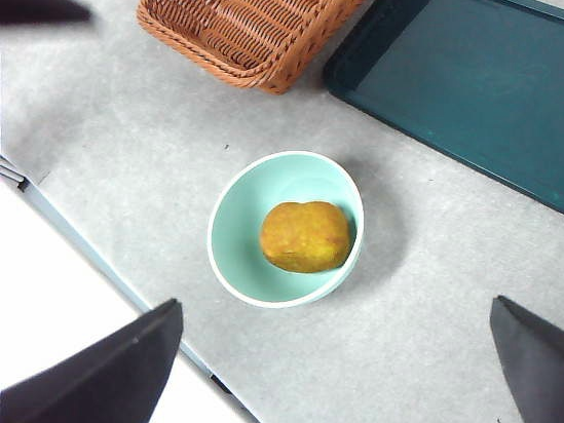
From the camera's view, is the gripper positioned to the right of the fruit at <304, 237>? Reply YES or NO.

YES

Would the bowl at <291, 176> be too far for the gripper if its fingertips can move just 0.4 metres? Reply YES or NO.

NO

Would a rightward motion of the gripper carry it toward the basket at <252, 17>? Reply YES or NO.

NO

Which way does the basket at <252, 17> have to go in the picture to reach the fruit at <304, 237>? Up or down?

down

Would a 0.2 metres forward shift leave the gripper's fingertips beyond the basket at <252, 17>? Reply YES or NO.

NO

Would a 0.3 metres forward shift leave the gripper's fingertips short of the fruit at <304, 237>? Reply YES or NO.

NO

